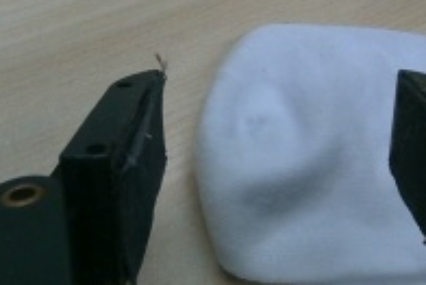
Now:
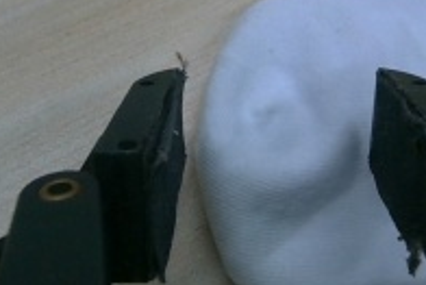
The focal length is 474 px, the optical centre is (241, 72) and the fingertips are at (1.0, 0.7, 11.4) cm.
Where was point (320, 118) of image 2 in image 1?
[305, 127]
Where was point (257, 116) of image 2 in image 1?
[249, 123]
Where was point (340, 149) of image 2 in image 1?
[323, 153]
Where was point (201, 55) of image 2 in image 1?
[201, 75]
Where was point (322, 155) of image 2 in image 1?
[307, 158]
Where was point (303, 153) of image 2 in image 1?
[289, 156]
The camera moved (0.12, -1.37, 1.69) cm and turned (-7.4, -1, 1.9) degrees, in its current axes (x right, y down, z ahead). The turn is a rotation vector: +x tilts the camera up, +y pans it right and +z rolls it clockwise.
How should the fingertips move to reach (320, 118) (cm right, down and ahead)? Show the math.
In image 1: (305, 127)
Lens distortion: small
With the camera's turn undone = (305, 127) rotated by (7.4, 1, -1.9) degrees = (314, 63)
Disparity in y = 63 - 118 = -55 px
Pixels from centre = 63 - 72 = -9 px
Depth = (focal length × move down - pixels from centre × move ahead) / disparity = (474 × (-1.37) - (-9) × 1.69) / (-55) = (-649.38 - (-15.21)) / (-55) = -634.17 / (-55) = 11.5 cm
Right of the camera = (x - centre x) × depth / focal length = (320 - 241) × 11.5 / 474 = 1.9 cm
Down from the camera = (y - centre y) × depth / focal length = (118 - 72) × 11.5 / 474 = 1.1 cm
From the fingertips = (right, down, depth) - fingertips = (1.9, 1.1, 11.5) - (1.0, 0.7, 11.4) = (0.9, 0.4, 0.1) cm
Would the fingertips close on that exact spot? yes
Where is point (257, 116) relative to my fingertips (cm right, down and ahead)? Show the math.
In image 1: (249, 123)
Lens distortion: small
With the camera's turn undone = (249, 123) rotated by (7.4, 1, -1.9) degrees = (258, 61)
Disparity in y = 61 - 116 = -55 px
Pixels from centre = 61 - 72 = -11 px
Depth = (focal length × move down - pixels from centre × move ahead) / disparity = (474 × (-1.37) - (-11) × 1.69) / (-55) = (-649.38 - (-18.59)) / (-55) = -630.79 / (-55) = 11.5 cm
Right of the camera = (x - centre x) × depth / focal length = (257 - 241) × 11.5 / 474 = 0.4 cm
Down from the camera = (y - centre y) × depth / focal length = (116 - 72) × 11.5 / 474 = 1.1 cm
From the fingertips = (right, down, depth) - fingertips = (0.4, 1.1, 11.5) - (1.0, 0.7, 11.4) = (-0.6, 0.4, 0.1) cm
Would the fingertips close on that exact spot? yes
